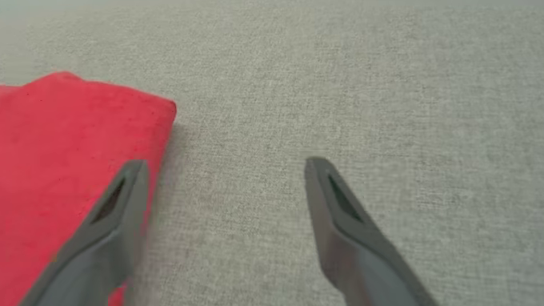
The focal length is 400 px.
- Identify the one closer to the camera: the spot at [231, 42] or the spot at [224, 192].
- The spot at [224, 192].
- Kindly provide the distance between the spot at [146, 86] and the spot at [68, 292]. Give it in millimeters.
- Approximately 221 mm.
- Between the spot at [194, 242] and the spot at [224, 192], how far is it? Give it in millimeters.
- Approximately 29 mm.
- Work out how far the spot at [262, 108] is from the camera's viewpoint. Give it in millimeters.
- Approximately 231 mm.
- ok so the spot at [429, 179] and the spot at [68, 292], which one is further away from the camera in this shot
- The spot at [429, 179].
